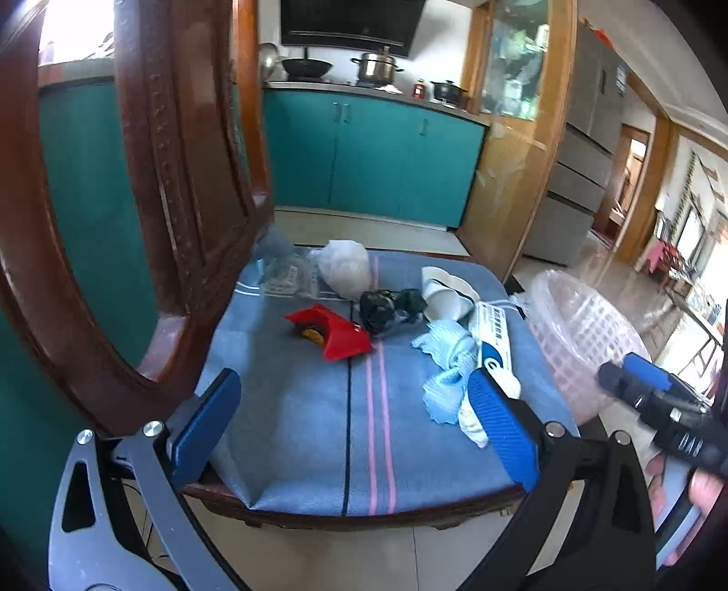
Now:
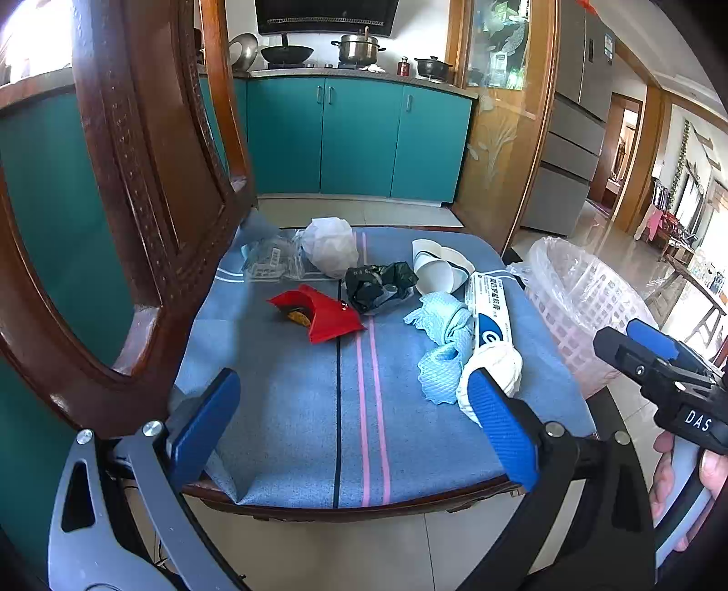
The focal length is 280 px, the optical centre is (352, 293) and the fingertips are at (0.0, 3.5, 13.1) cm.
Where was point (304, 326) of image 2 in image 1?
[318, 343]
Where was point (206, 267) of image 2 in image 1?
[227, 280]
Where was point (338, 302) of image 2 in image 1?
[351, 323]
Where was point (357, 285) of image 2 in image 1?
[371, 308]
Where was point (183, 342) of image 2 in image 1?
[204, 352]
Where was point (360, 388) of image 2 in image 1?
[369, 406]
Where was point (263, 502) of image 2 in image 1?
[275, 508]
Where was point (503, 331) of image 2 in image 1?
[503, 359]
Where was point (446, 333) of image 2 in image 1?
[451, 359]
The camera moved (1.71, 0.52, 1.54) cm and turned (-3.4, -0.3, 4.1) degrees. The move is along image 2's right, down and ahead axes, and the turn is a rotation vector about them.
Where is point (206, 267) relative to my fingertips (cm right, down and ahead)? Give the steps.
In image 1: (227, 280)
Lens distortion: too large to triangulate
Estimated depth ~ 23.8 cm
Right of the camera ~ -13.8 cm
Down from the camera ~ -2.4 cm
Offset = (right, down, depth) - fingertips = (-13.8, -2.4, 23.8) - (0.0, 3.5, 13.1) = (-13.8, -5.9, 10.7) cm
Between the fingers? no
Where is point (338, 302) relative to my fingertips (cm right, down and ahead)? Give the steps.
In image 1: (351, 323)
Lens distortion: small
Corrected for the turn = (351, 323) rotated by (3.4, 0.3, -4.1) degrees = (354, 306)
Disparity in x = 354 - 338 = 16 px
Pixels from centre = 354 - 352 = 2 px
Depth = (focal length * move right - pixels from centre * move ahead) / disparity = (280 * 1.71 - 2 * 1.54) / 16 = (478.8 - 3.08) / 16 = 475.72 / 16 = 29.7 cm
Right of the camera = (x - centre x) * depth / focal length = (338 - 352) * 29.7 / 280 = -1.5 cm
Down from the camera = (y - centre y) * depth / focal length = (302 - 293) * 29.7 / 280 = 1.0 cm
Offset = (right, down, depth) - fingertips = (-1.5, 1.0, 29.7) - (0.0, 3.5, 13.1) = (-1.5, -2.5, 16.6) cm
Between the fingers? no
